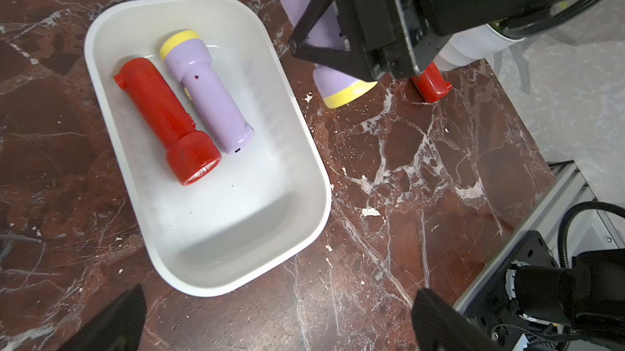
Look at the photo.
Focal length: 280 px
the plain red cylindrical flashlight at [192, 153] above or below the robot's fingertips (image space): above
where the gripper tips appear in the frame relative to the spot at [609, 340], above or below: above
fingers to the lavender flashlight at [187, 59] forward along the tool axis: 21.8 cm
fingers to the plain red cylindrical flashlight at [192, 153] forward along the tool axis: 15.8 cm
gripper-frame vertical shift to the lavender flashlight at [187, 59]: up: 3.6 cm
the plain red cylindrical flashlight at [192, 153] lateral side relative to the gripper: left
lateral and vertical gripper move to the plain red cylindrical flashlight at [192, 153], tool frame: left: 7.6 cm, then down: 3.1 cm
